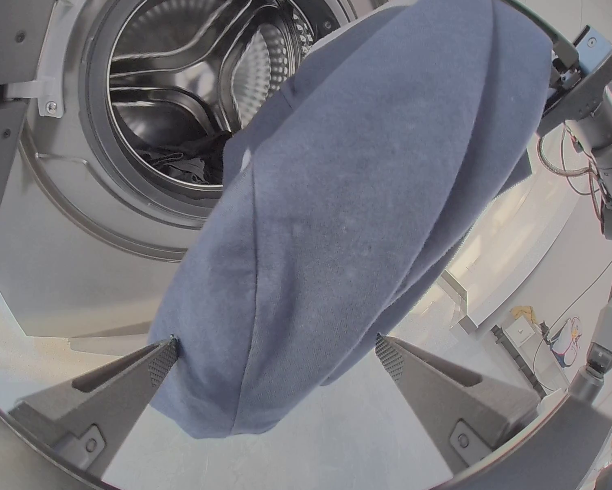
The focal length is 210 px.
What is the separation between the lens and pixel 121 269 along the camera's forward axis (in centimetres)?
21.5

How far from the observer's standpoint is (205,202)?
26.6 centimetres

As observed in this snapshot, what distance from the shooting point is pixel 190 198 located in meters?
0.259

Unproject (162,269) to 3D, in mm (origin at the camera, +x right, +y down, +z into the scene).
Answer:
(-204, 37, 260)

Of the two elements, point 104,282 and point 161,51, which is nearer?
point 104,282

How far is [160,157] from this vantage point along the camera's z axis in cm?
29.5

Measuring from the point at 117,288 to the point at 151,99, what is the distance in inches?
14.73

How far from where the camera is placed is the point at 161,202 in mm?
203

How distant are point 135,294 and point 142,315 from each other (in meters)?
0.071

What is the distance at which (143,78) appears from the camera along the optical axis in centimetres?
26.0

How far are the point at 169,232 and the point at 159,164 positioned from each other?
0.484 ft

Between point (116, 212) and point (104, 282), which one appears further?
point (104, 282)

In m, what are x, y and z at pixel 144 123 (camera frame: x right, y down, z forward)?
(-0.332, -0.257, 0.322)

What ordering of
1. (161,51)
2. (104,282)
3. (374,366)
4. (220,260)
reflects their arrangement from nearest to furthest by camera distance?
(220,260)
(104,282)
(161,51)
(374,366)

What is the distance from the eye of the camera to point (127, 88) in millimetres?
256

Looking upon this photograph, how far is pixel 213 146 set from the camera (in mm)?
364

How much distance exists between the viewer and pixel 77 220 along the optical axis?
5.67 inches

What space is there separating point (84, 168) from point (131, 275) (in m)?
0.164

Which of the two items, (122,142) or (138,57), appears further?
(138,57)

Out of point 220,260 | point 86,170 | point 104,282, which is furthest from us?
point 104,282

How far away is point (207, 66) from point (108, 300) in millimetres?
476

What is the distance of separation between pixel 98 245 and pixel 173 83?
0.353 meters

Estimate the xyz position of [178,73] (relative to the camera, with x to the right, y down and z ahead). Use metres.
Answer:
(-0.240, -0.341, 0.291)
